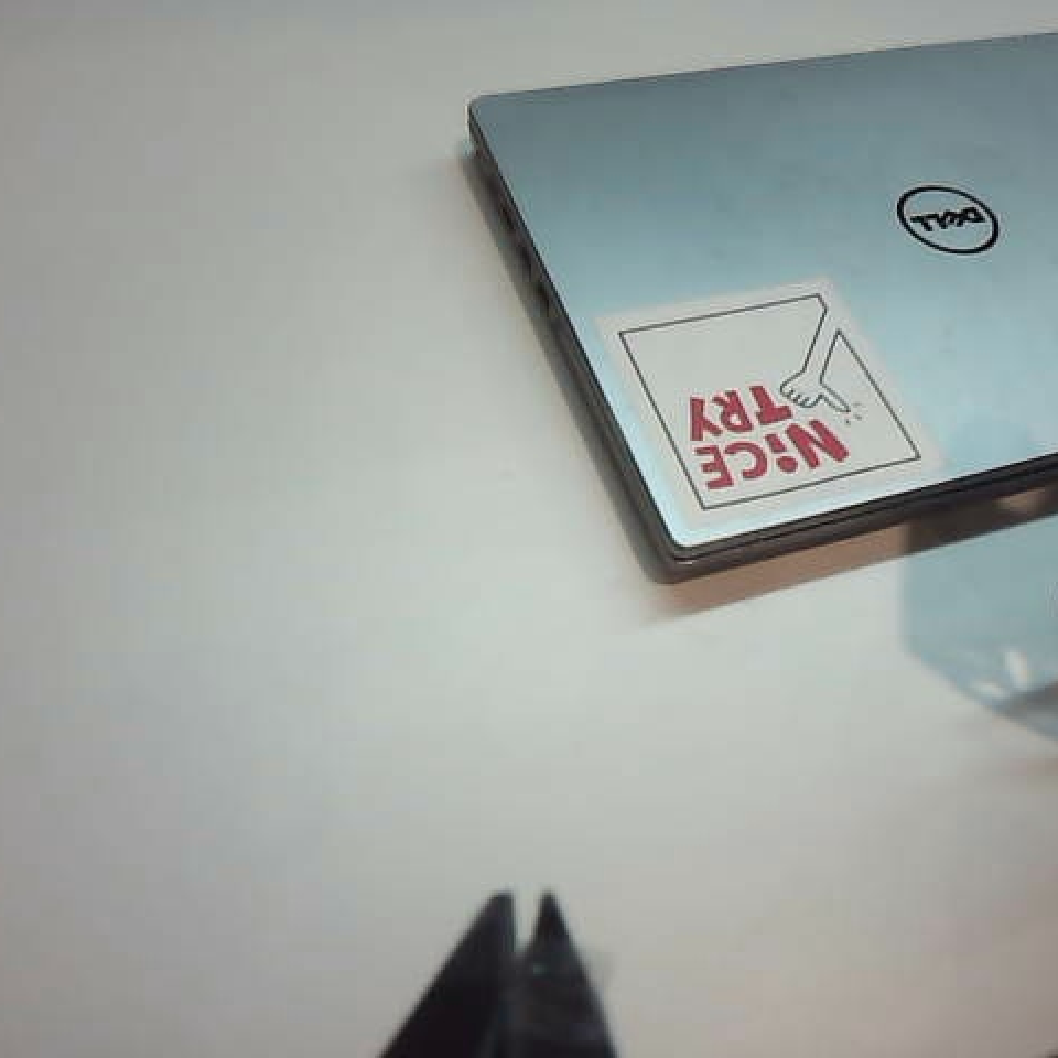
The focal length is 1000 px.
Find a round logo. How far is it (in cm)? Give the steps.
Pixel: (944, 219)
Opposite edges: (899, 214), (997, 225)
Apparent size = √((997 − 899)² + (225 − 214)²) = 99 px
Physical size ≈ 3.9 cm
Distance from the camera = focal length × physical size / apparent size = 1000 × 3.9 / 99 = 39.4 cm
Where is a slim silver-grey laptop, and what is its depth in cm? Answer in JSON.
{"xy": [856, 292], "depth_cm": 36.1}
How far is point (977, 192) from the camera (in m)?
0.403
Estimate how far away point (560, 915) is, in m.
0.247
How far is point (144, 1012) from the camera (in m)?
0.226
